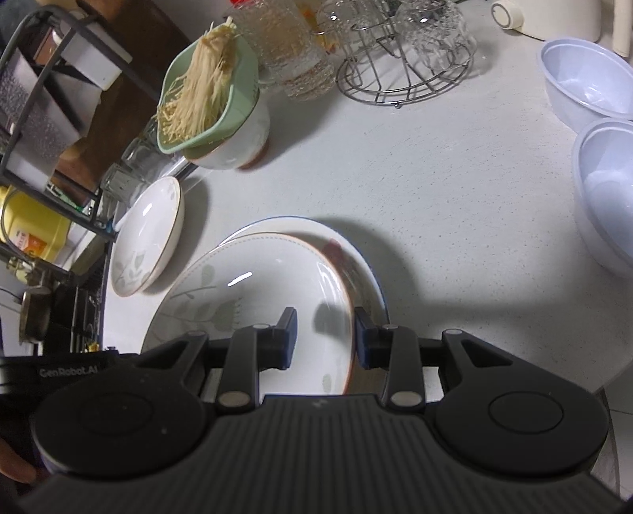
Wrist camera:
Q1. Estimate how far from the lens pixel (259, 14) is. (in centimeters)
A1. 24.4 centimeters

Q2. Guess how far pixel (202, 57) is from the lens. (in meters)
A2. 0.206 meters

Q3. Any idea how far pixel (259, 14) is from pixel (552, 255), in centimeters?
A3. 35.3 centimeters

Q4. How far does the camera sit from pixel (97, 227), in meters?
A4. 0.418 meters

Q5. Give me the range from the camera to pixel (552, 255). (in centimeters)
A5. 15.1 centimeters

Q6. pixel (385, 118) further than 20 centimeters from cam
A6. yes

